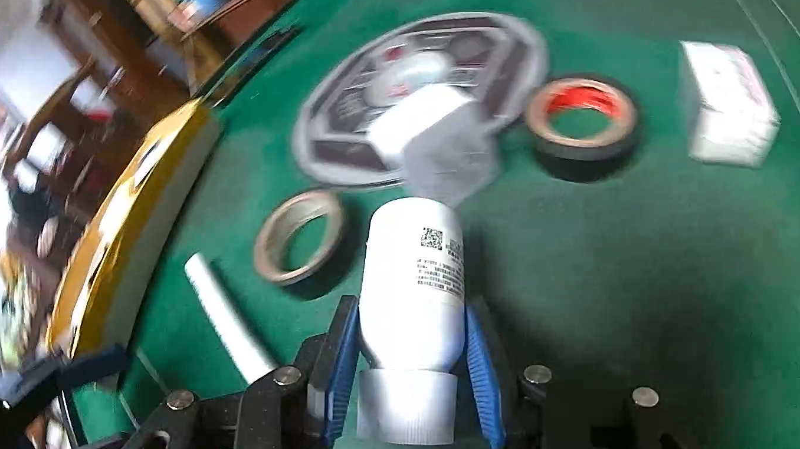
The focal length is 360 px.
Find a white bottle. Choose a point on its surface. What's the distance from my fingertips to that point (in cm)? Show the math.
Where the fingertips would meet: at (415, 310), depth ≈ 12.9 cm
White bottle: at (412, 312), depth ≈ 10.2 cm
Ahead = object depth - fingertip depth = 10.2 - 12.9 = -2.7 cm
Right of the fingertips ≈ -0.1 cm
Down from the fingertips ≈ -0.7 cm
Straight-line distance = √(ahead² + right² + down²) = √((-2.7)² + (-0.1)² + (-0.7)²) = 2.8 cm
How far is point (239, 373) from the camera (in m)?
0.159
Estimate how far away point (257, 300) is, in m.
0.184
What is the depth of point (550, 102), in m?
0.166
